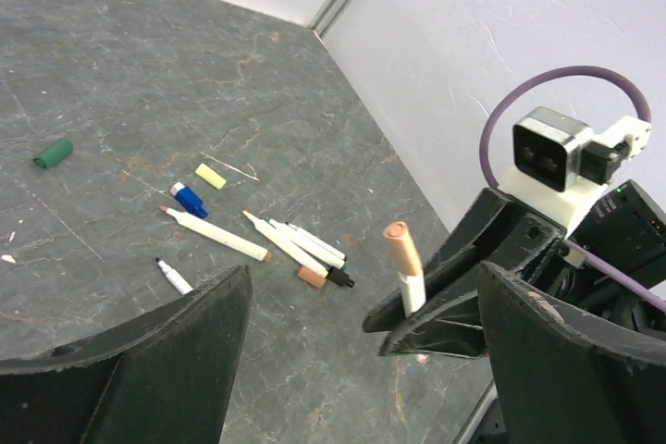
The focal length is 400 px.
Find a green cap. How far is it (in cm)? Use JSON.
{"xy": [54, 153], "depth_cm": 31.4}
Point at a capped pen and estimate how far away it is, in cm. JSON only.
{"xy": [413, 289], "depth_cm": 21.8}
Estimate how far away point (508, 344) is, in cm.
11.6
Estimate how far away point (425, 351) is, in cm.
24.2
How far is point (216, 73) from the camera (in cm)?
51.9
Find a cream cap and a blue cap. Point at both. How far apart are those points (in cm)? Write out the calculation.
Cream cap: at (211, 176), depth ≈ 40.9 cm
Blue cap: at (189, 200), depth ≈ 37.3 cm
Offset across the image ≈ 2.7 cm
Depth offset = 40.9 - 37.3 = 3.6 cm
Straight-line distance = √(offset across the image² + depth offset²) = √(2.7² + 3.6²) = 4.5 cm
